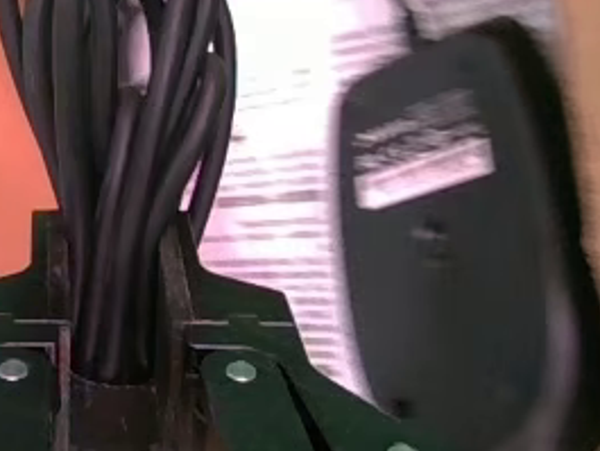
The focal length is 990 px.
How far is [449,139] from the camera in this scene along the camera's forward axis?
219 mm

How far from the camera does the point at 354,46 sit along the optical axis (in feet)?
0.831

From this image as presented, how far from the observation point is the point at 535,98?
21.4cm

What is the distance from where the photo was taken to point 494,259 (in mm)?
215

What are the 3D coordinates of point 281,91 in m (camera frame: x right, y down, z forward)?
(-0.006, -0.035, 0.266)

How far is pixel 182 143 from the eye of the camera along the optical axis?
0.490ft

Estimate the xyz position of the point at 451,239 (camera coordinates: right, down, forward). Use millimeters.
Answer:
(30, 3, 221)

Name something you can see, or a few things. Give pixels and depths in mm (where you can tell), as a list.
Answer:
- black mouse (456, 261): 220 mm
- data cable (73, 80)

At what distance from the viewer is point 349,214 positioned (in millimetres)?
236

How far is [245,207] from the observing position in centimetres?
27.6

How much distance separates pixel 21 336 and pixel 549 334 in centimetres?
11.5

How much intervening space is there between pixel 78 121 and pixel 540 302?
0.104 m

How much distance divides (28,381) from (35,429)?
1.0cm

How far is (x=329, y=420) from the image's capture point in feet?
0.392
